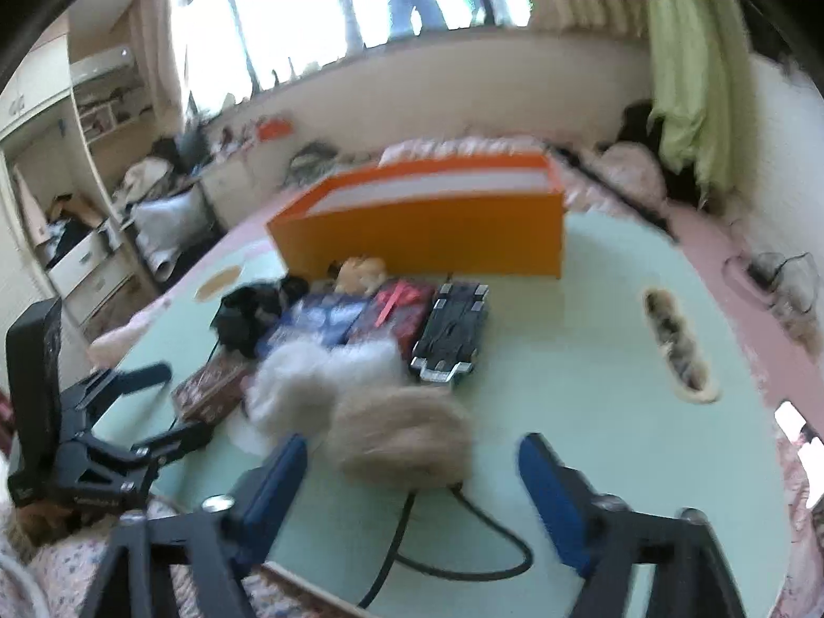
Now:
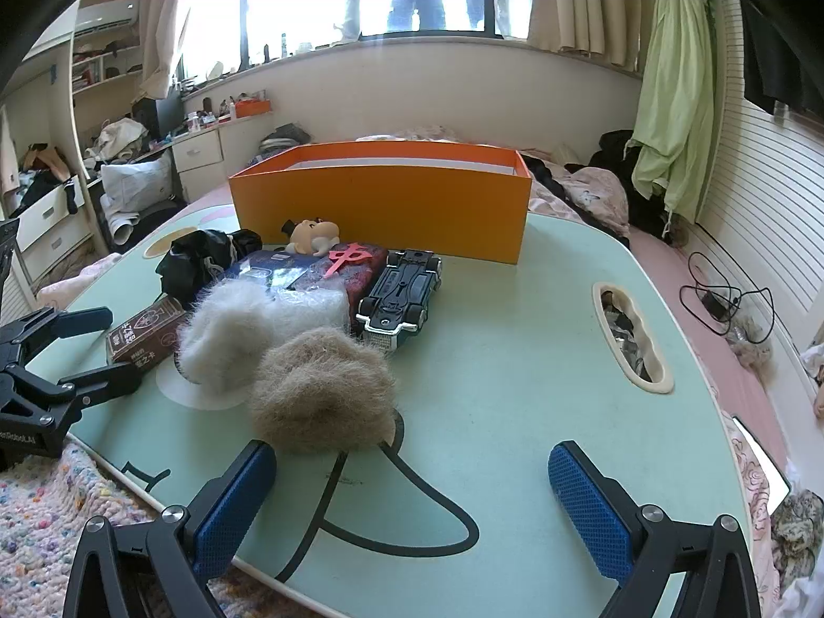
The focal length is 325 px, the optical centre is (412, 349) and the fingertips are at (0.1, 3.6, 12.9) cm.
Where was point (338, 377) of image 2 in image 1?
[402, 433]
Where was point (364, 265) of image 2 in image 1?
[413, 306]
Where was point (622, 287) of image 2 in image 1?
[666, 287]
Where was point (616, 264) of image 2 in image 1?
[659, 261]
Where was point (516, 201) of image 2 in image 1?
[552, 218]
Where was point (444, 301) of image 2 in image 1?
[495, 328]
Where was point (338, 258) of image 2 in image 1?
[388, 300]
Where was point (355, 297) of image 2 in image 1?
[409, 341]
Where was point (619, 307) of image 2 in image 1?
[664, 309]
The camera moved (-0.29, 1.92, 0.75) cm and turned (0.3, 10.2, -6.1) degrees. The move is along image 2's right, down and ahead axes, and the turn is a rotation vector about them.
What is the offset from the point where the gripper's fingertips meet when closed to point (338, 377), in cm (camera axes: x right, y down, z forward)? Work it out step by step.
Match in image 1: (402, 433)
Lens distortion: small
Without the rotation = (402, 433) rotated by (-0.3, -10.2, 6.1) degrees = (334, 432)
Parallax in y = 432 − 377 = 55 px
Pixels from centre = 432 − 349 = 83 px
Depth = (focal length × move down − pixels from centre × move ahead) ÷ parallax = (325 × 1.92 − 83 × 0.75) ÷ 55 = (624 − 62.25) ÷ 55 = 561.75 ÷ 55 = 10.2 cm
Right of the camera = (x − centre x) × depth ÷ focal length = (338 − 412) × 10.2 ÷ 325 = -2.3 cm
Down from the camera = (y − centre y) × depth ÷ focal length = (377 − 349) × 10.2 ÷ 325 = 0.9 cm
Offset = (right, down, depth) − fingertips = (-2.3, 0.9, 10.2) − (0.1, 3.6, 12.9) = (-2.4, -2.7, -2.7) cm
Would the fingertips close on that exact spot? no
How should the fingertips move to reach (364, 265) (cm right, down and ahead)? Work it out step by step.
Match in image 1: (413, 306)
Lens distortion: small
Without the rotation = (413, 306) rotated by (-0.3, -10.2, 6.1) degrees = (359, 304)
Parallax in y = 304 − 265 = 39 px
Pixels from centre = 304 − 349 = -45 px
Depth = (focal length × move down − pixels from centre × move ahead) ÷ parallax = (325 × 1.92 − (-45) × 0.75) ÷ 39 = (624 − (-33.75)) ÷ 39 = 657.75 ÷ 39 = 16.9 cm
Right of the camera ≈ -2.6 cm
Down from the camera ≈ -4.5 cm
Offset = (right, down, depth) − fingertips = (-2.6, -4.5, 16.9) − (0.1, 3.6, 12.9) = (-2.7, -8.1, 4.0) cm
Would the fingertips close on that exact spot? no
